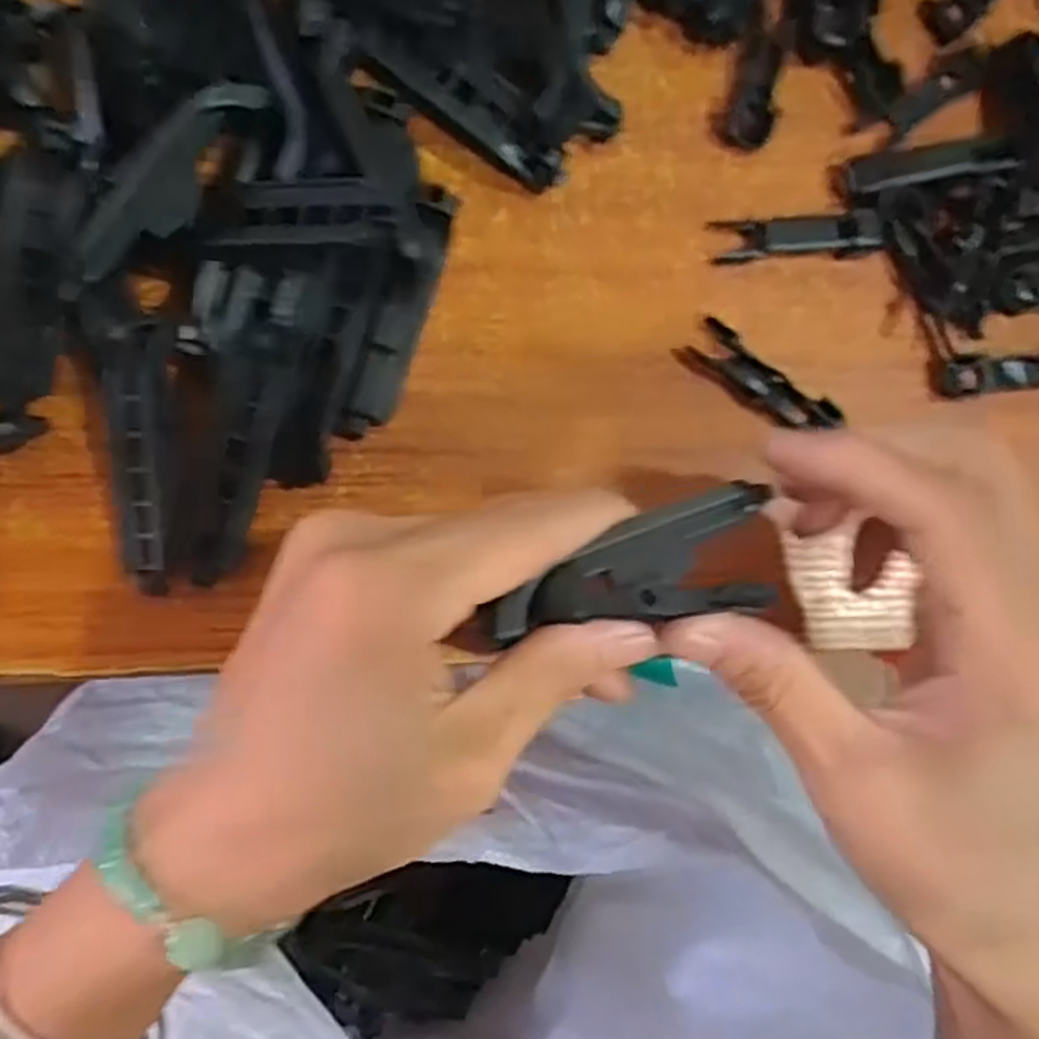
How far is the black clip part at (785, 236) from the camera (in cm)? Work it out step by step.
Edges: (712, 258), (884, 245)
True size ≈ 5.6 cm
Size in pixels = √((884 - 712)² + (258 - 245)²) = 172 px
Focal length ≈ 910 px
Distance = focal length × true size / size in pixels = 910 × 5.6 / 172 = 29.6 cm
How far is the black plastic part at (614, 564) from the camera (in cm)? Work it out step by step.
Edges: (487, 635), (775, 594)
True size ≈ 6.6 cm
Size in pixels = √((775 - 487)² + (635 - 594)²) = 291 px
Distance = focal length × true size / size in pixels = 910 × 6.6 / 291 = 20.6 cm
